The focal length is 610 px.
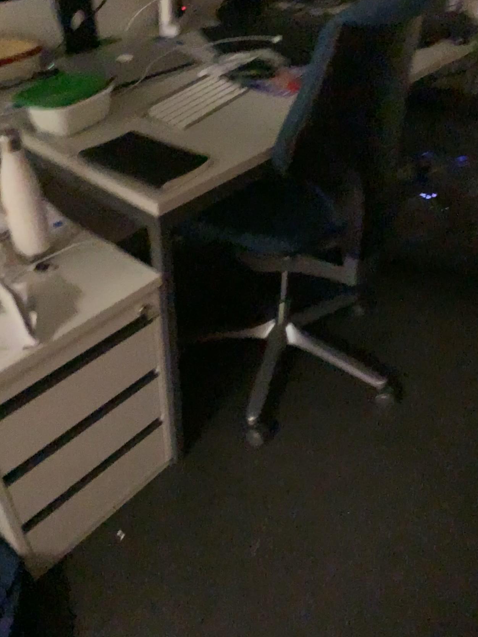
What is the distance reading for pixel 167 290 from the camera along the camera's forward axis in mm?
1250

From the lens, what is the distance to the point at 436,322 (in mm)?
2006

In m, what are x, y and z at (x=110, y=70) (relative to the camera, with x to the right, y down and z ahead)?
(-0.31, -0.60, 1.46)

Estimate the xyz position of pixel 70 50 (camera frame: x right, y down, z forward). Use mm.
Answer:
(-432, -688, 1557)

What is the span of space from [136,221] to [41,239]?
18 centimetres

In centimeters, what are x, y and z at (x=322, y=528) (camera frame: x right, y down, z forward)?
(20, 49, 145)

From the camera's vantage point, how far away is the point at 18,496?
3.96ft

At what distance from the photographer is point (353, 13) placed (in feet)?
3.45

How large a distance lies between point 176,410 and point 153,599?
0.41 m

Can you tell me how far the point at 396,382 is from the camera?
1.79m

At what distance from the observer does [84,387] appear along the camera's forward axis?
118cm

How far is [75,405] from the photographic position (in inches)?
46.7

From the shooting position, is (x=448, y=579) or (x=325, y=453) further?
(x=325, y=453)

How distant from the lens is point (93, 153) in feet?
3.97

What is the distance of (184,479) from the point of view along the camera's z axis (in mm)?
1545

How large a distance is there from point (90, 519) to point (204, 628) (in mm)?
349

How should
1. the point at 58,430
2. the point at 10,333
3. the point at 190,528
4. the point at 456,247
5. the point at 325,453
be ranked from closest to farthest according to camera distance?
the point at 10,333
the point at 58,430
the point at 190,528
the point at 325,453
the point at 456,247

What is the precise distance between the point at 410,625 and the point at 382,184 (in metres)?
0.94

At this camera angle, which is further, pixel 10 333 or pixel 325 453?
pixel 325 453

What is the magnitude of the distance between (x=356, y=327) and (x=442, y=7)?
106cm

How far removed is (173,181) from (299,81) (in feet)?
1.66

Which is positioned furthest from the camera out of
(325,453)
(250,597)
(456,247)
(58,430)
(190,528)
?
(456,247)

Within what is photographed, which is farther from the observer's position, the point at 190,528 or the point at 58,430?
the point at 190,528
